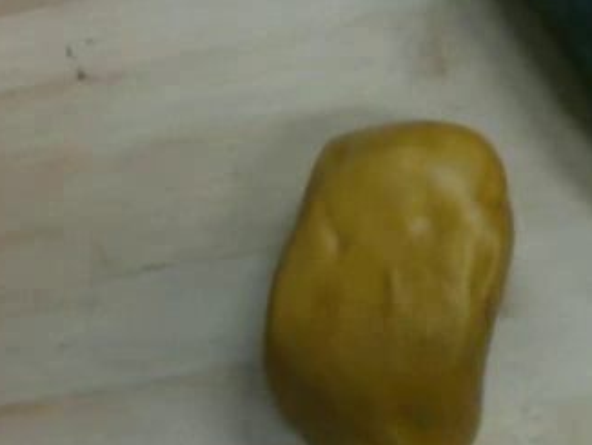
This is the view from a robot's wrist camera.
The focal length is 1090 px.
**Question:** How distant is the potato near x=391, y=296 from the surface at x=336, y=238? Answer in a sentence.
**Answer:** A straight line from the surface at x=336, y=238 to the potato near x=391, y=296 would be 1.9 centimetres long.

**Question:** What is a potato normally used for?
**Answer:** A potato is normally cooked and eaten as food.

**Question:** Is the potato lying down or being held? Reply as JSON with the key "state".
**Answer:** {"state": "lying down"}

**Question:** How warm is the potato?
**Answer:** I can't tell the potato's temperature from a photo.

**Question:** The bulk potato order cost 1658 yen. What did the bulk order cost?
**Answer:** The bulk order cost 1658 yen.

**Question:** Tell me the distance between the camera and the potato near x=391, y=296. Answer in a sentence.
**Answer:** From the viewpoint of this photo, the potato near x=391, y=296 is 25.6 centimetres away.

